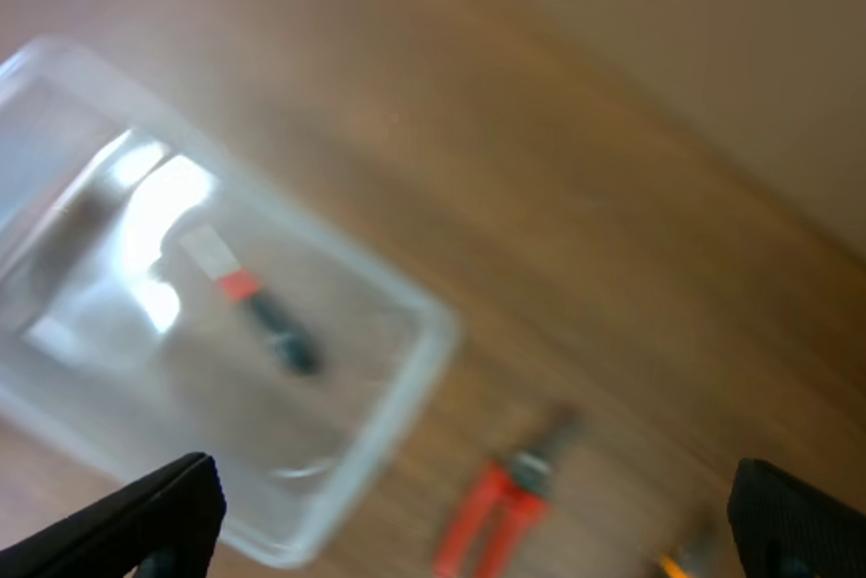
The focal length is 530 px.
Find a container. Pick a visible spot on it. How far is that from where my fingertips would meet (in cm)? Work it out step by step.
Where the fingertips would meet: at (476, 482), depth ~ 9.5 cm
Container: at (123, 350), depth ~ 39.4 cm
Ahead = object depth - fingertip depth = 39.4 - 9.5 = 29.9 cm
Right of the fingertips ~ -26.7 cm
Down from the fingertips ~ 1.1 cm
Total distance = sqrt(ahead**2 + right**2 + down**2) = sqrt(29.9**2 + (-26.7)**2 + 1.1**2) = 40.1 cm
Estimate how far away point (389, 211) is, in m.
0.44
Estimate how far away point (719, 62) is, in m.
0.39
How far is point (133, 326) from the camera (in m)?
0.40
